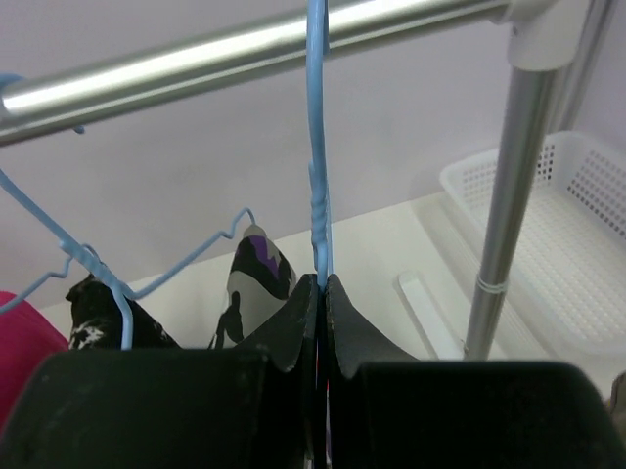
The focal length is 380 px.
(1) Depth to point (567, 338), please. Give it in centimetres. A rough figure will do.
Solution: Roughly 40cm
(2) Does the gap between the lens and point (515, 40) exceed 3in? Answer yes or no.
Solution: Yes
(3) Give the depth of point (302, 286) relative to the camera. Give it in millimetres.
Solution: Roughly 129mm
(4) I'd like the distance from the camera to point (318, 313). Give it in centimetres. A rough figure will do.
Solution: Roughly 11cm
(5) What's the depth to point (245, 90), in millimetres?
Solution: Roughly 512mm
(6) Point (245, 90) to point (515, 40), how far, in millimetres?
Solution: Roughly 416mm
